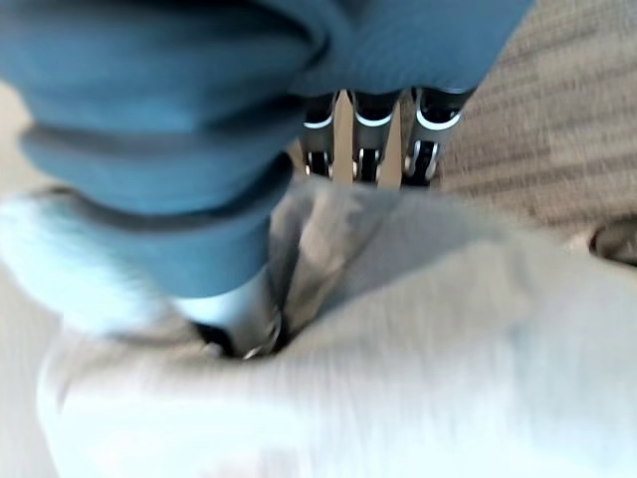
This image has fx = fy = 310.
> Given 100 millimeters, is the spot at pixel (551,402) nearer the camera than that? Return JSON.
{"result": true}
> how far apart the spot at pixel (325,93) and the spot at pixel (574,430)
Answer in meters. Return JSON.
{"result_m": 0.081}
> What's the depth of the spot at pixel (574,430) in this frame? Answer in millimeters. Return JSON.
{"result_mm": 60}
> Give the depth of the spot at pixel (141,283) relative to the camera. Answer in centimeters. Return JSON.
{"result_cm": 6.7}
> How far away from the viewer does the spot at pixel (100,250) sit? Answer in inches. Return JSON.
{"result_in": 2.6}
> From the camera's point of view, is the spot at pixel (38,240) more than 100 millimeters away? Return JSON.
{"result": false}
